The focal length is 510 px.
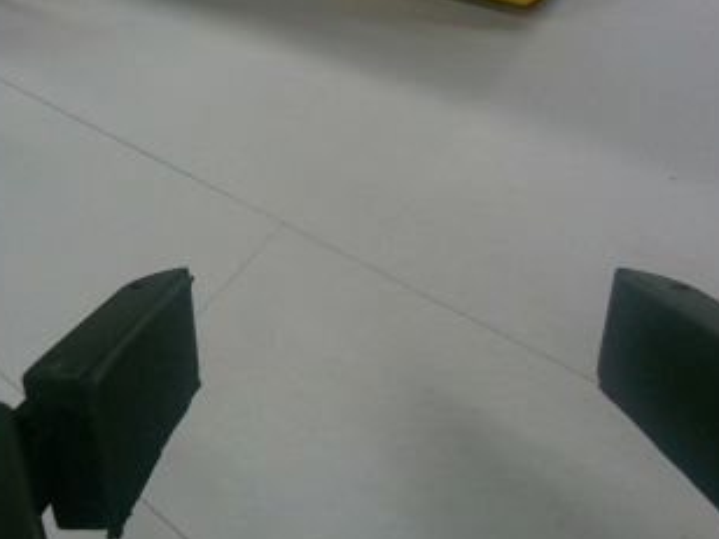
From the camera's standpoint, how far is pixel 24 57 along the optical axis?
0.818 ft

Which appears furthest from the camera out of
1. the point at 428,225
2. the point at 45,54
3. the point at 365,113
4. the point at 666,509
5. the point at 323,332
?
the point at 45,54

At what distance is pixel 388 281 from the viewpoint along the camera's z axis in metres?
0.164

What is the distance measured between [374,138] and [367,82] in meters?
0.036

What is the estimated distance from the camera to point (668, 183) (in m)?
0.182

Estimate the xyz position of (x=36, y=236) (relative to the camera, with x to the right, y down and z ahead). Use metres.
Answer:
(-0.118, -0.012, 0.182)

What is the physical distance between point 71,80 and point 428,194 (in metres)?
0.180

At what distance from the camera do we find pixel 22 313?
0.536 feet

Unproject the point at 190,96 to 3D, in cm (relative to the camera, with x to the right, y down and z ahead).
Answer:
(-7.5, -7.7, 22.4)

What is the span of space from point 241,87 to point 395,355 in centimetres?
14.5

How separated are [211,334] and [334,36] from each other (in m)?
0.163

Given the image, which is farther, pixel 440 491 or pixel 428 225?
pixel 428 225

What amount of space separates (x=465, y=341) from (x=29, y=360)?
13.4 cm

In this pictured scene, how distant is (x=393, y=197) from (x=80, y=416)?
0.138 m

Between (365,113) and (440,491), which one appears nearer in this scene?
(440,491)

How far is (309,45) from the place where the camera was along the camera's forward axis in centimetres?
24.1

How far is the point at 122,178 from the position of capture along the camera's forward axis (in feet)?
0.646

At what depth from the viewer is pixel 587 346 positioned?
0.149 metres

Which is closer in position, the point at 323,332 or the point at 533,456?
the point at 533,456

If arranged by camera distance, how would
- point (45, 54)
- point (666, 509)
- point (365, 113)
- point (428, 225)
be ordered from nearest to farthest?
point (666, 509), point (428, 225), point (365, 113), point (45, 54)

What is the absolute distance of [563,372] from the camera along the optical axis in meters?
0.144

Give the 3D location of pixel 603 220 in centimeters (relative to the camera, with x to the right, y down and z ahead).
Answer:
(8.3, -1.7, 17.4)

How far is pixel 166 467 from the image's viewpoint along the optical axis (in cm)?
13.3
